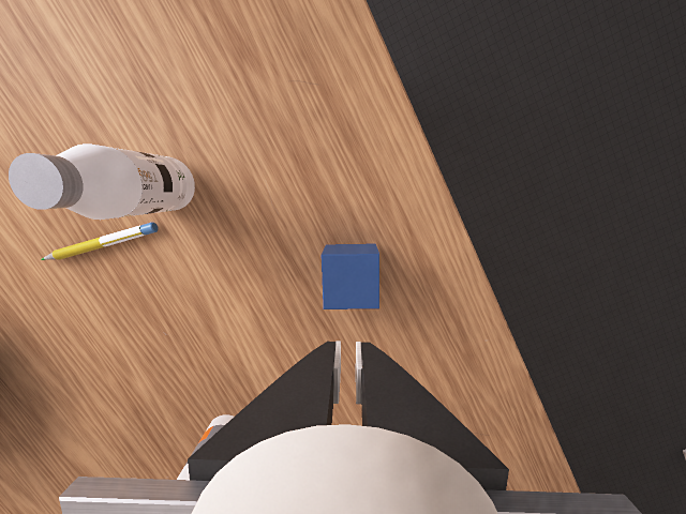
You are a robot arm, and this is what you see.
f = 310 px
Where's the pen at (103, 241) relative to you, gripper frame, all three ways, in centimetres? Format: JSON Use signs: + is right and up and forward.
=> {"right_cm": -23.4, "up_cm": 2.7, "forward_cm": 15.7}
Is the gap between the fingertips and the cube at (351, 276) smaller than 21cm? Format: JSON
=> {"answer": true}
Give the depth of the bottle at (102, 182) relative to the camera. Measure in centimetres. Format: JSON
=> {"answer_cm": 19.4}
